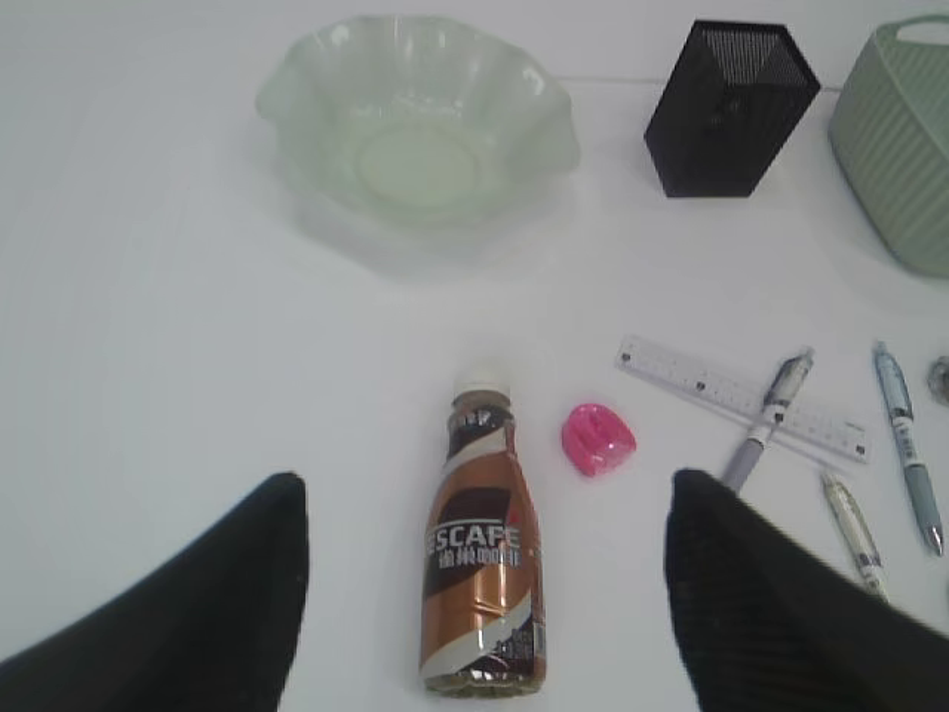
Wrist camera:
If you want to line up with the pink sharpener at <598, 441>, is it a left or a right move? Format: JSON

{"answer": "right"}

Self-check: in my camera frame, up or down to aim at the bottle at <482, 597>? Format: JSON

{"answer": "down"}

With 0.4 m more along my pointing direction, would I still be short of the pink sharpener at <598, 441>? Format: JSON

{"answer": false}

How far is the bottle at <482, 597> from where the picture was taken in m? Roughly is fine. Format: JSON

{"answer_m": 0.32}

